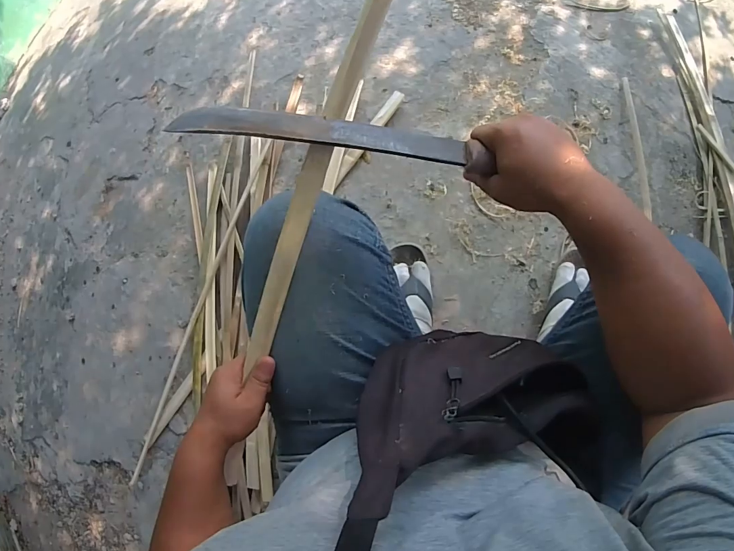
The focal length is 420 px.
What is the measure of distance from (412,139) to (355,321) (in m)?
0.19

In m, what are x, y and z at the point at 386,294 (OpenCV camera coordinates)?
(0.021, 0.020, 0.443)

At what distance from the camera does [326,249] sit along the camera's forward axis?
0.41 metres

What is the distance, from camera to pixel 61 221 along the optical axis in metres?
0.94

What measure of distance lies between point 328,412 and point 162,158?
83.3 cm

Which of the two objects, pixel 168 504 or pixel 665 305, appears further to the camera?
pixel 168 504

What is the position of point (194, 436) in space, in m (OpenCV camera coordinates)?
(-0.177, 0.167, 0.380)

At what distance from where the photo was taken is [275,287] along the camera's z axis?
403 millimetres

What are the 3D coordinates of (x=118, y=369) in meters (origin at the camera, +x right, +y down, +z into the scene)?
(-0.578, 0.228, 0.829)

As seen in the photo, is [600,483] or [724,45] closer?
[600,483]

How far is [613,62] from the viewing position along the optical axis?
2.573 feet

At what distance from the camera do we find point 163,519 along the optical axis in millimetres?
349

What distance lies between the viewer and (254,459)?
29.09 inches

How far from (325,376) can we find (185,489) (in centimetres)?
19.5

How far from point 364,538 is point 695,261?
36.4 cm

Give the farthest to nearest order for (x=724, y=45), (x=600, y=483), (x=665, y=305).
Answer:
(x=724, y=45) > (x=600, y=483) > (x=665, y=305)

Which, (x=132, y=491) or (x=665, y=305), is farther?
(x=132, y=491)

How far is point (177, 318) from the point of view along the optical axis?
2.741ft

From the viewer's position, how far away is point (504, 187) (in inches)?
13.81

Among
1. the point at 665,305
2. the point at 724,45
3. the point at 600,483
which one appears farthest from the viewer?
the point at 724,45

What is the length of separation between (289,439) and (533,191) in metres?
0.37

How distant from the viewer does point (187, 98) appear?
0.98 m

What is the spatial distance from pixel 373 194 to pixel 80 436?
0.96m
